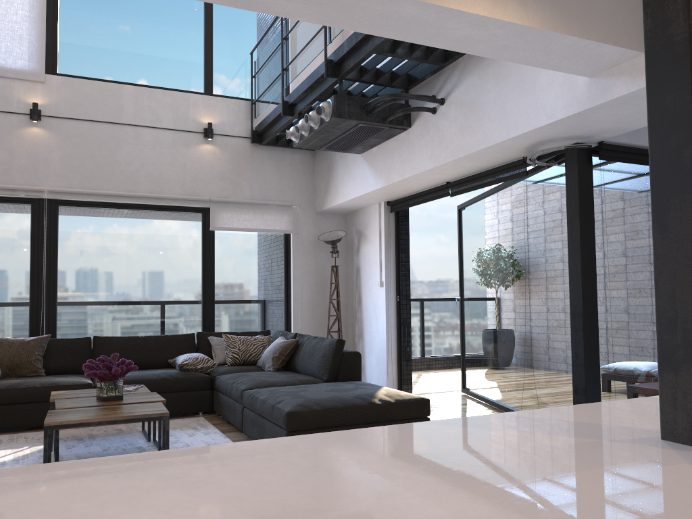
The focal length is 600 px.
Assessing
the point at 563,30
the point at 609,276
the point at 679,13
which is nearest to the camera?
the point at 679,13

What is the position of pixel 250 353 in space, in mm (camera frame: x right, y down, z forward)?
(-924, 816, 5792)

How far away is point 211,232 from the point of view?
666 cm

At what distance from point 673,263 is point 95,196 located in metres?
5.97

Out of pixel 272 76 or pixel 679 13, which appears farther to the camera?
pixel 272 76

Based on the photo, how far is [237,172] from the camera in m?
6.77

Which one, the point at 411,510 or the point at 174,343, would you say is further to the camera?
the point at 174,343

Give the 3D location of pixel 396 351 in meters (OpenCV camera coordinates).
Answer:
(0.53, 0.88, 6.37)

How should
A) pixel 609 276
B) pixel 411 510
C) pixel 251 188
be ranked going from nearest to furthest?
pixel 411 510
pixel 609 276
pixel 251 188

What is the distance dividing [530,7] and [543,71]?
3.40 ft

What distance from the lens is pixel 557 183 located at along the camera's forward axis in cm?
443

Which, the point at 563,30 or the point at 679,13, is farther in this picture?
the point at 563,30

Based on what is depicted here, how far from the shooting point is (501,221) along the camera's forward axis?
5462 millimetres

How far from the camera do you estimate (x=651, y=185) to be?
1165 mm

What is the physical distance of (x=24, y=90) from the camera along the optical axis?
5.91 meters

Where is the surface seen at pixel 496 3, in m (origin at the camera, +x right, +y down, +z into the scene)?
(0.67, -1.18, 2.65)

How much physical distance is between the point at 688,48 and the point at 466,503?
907mm

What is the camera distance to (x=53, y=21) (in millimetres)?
6104

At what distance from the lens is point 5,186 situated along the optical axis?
18.9 ft

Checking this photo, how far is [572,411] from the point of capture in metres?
1.44

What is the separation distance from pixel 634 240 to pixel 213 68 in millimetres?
4810

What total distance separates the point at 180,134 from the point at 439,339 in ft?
15.8

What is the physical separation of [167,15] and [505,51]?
191 inches
